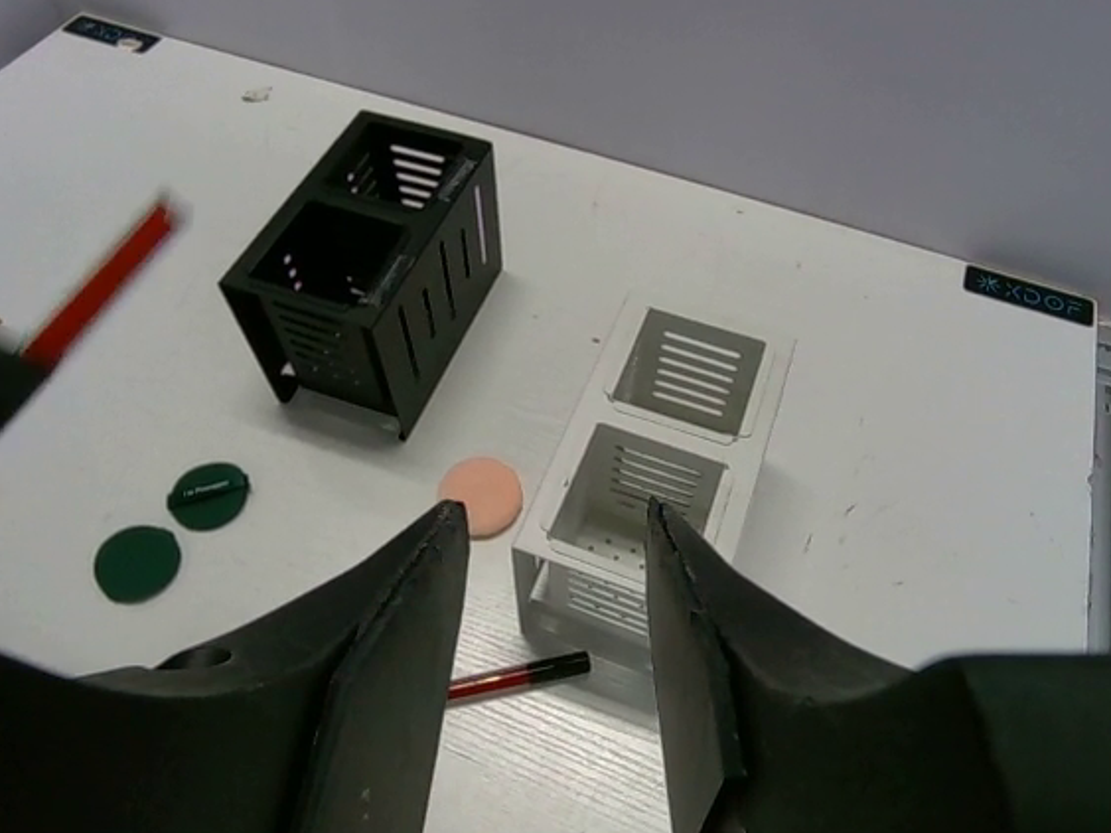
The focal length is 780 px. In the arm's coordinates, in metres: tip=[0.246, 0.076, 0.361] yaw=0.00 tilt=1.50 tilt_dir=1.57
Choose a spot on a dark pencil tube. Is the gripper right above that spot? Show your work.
Dark pencil tube: at (573, 666)
Where the gripper would land: (563, 814)
Offset right in the picture ~ 0.004 m
Offset up in the picture ~ 0.082 m
Picture right, in the arm's axes = (cos(yaw), sin(yaw)) = (cos(0.00), sin(0.00)) = (1.000, 0.000)
Picture up, in the arm's axes = (-sin(yaw), cos(yaw)) = (0.000, 1.000)
Move = offset right * picture right + offset up * picture up = 0.004 * (1.000, 0.000) + 0.082 * (0.000, 1.000) = (0.004, 0.082) m
Target = tip + move = (0.246, 0.076) + (0.004, 0.082) = (0.250, 0.158) m
Length of the move = sqrt(0.004**2 + 0.082**2) = 0.082 m
Lined up (within 0.02 m)? 0.082 >= 0.02, so no
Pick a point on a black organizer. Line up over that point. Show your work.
Black organizer: at (358, 227)
Where the gripper would land: (563, 814)
Offset right in the picture ~ -0.147 m
Offset up in the picture ~ 0.343 m
Picture right, in the arm's axes = (cos(yaw), sin(yaw)) = (cos(0.00), sin(0.00)) = (1.000, 0.000)
Picture up, in the arm's axes = (-sin(yaw), cos(yaw)) = (0.000, 1.000)
Move = offset right * picture right + offset up * picture up = -0.147 * (1.000, 0.000) + 0.343 * (0.000, 1.000) = (-0.147, 0.343) m
Target = tip + move = (0.246, 0.076) + (-0.147, 0.343) = (0.099, 0.419) m
Length of the move = sqrt((-0.147)**2 + 0.343**2) = 0.373 m
Lined up before moving (within 0.02 m)? 0.373 >= 0.02, so no
